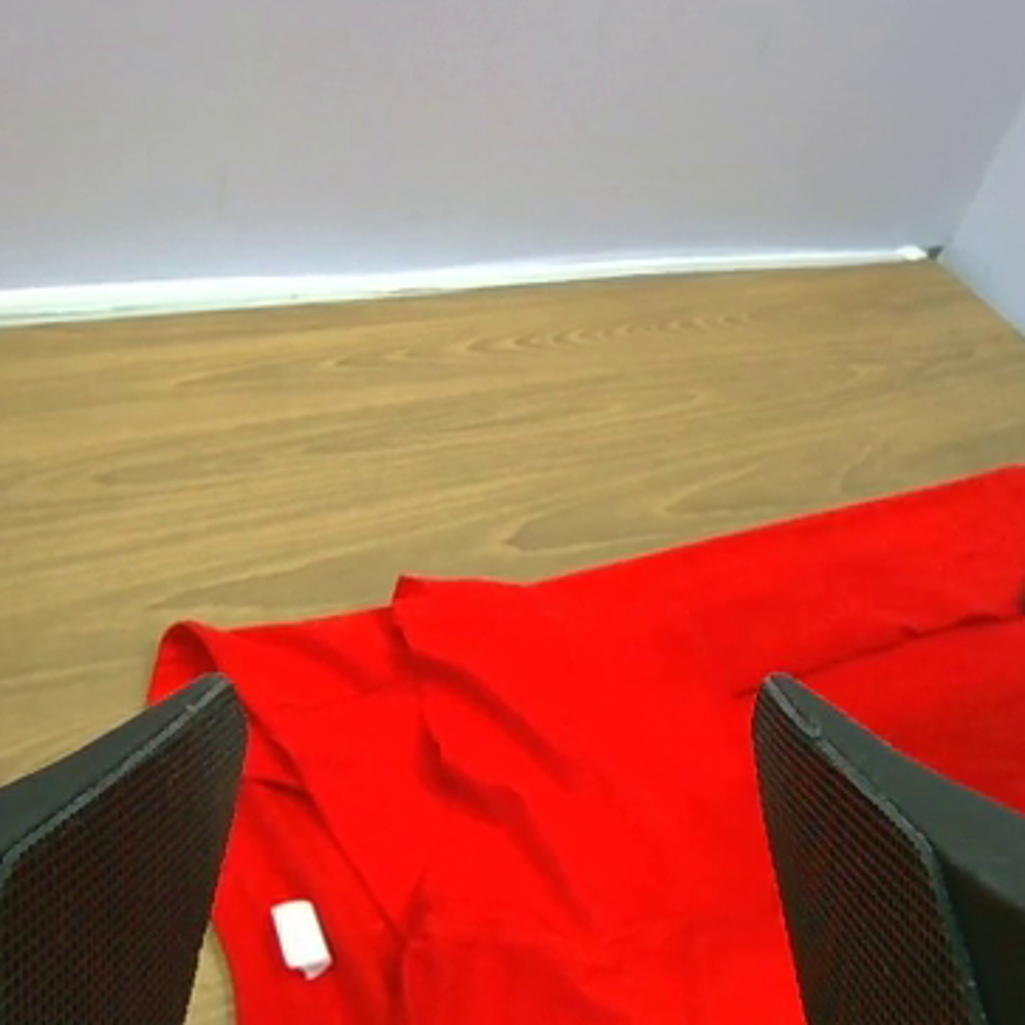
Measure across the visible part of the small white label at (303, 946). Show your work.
Actual size ~ 3.1 cm
Edge pixels: (288, 901), (314, 979)
Size in pixels = sqrt((314 - 288)**2 + (979 - 901)**2) = 82 px
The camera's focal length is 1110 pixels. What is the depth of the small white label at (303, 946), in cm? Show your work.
Distance = focal length * actual size / size in pixels = 1110 * 3.1 / 82 = 42.0 cm
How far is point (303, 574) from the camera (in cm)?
55.9
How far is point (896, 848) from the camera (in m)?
0.09
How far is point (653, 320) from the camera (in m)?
0.81
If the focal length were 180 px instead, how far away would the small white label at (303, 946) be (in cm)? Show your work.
Distance = focal length * actual size / size in pixels = 180 * 3.1 / 82 = 6.8 cm
